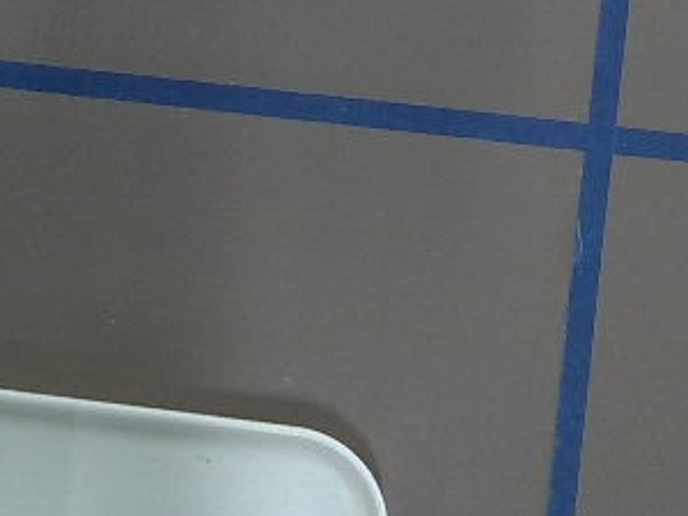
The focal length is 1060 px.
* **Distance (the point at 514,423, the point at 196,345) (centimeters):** 11.7
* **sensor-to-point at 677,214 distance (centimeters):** 39.6
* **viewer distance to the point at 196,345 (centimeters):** 38.4
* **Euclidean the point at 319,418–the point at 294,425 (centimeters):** 0.9
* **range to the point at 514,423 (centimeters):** 39.5
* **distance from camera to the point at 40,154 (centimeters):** 37.5
